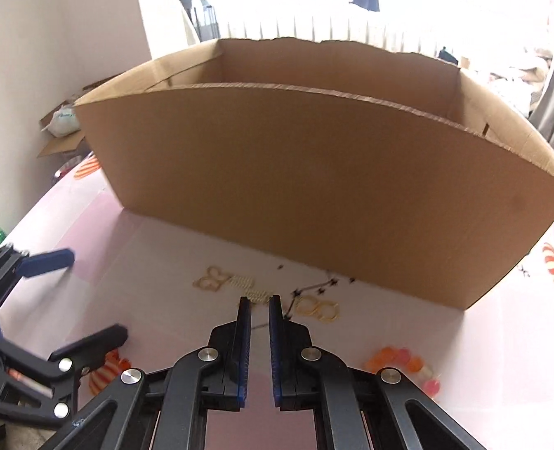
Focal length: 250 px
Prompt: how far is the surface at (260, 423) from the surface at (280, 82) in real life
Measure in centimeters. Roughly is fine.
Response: 30

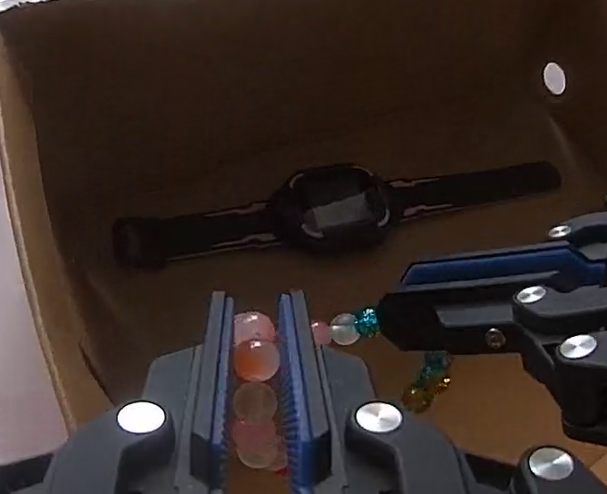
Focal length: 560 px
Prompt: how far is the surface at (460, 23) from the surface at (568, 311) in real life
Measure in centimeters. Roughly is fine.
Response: 17

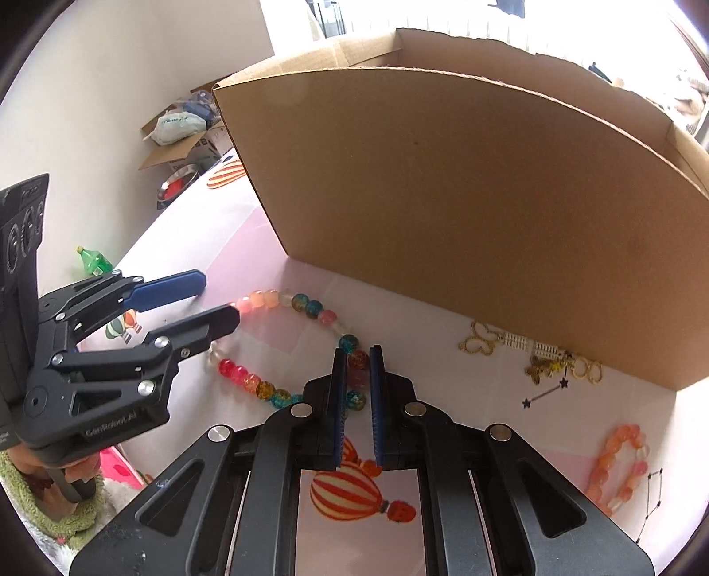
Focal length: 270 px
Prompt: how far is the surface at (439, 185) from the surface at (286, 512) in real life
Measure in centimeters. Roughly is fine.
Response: 10

